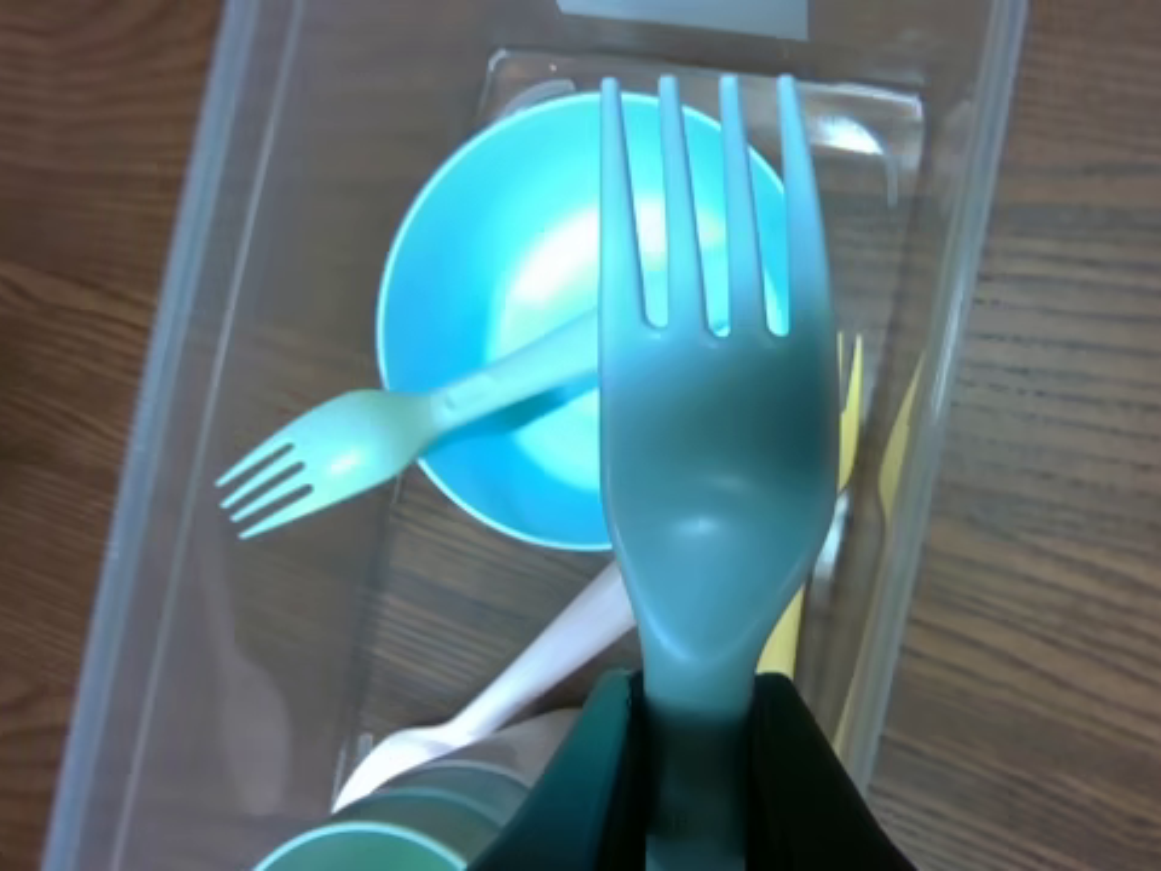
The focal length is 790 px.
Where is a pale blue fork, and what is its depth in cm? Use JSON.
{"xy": [717, 400], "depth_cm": 9.2}
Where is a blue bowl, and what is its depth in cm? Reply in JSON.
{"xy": [492, 262], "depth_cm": 23.7}
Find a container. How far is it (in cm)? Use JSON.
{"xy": [303, 639], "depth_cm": 29.0}
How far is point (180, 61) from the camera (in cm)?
31.4
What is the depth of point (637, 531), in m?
0.086
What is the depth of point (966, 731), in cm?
24.3
